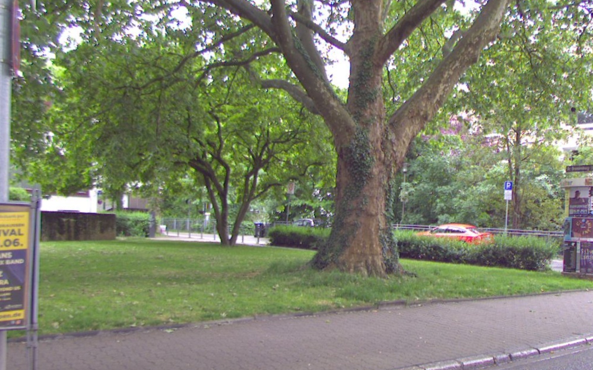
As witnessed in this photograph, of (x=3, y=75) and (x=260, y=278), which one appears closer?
(x=3, y=75)

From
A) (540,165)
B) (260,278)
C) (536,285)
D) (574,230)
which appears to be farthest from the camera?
(540,165)

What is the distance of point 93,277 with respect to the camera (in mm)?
11715

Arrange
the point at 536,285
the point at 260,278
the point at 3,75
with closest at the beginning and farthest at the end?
the point at 3,75 → the point at 260,278 → the point at 536,285

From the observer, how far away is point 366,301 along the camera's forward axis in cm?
970

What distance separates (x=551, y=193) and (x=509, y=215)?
15.7 feet

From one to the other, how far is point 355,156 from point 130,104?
859 cm

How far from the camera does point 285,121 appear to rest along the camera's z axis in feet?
90.8

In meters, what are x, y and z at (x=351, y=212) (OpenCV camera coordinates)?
(1.14, 0.56, 12.20)

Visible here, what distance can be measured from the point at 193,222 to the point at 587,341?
150ft

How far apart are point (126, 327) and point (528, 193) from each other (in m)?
30.7

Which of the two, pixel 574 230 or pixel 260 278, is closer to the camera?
pixel 260 278

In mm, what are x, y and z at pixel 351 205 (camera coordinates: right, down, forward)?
(1145, 416, 12211)

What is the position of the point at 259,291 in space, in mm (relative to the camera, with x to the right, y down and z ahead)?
(-633, 1757, 10074)

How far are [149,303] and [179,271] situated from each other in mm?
4625

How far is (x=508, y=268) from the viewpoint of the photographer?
1674 centimetres

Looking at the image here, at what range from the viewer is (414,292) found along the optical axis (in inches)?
416

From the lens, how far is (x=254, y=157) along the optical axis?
28.7 meters

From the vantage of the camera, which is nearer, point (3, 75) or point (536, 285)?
point (3, 75)

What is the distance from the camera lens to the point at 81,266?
14.0 meters

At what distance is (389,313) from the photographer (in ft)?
30.3

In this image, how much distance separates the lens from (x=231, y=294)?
31.6 feet

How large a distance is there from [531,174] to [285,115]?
1935 centimetres
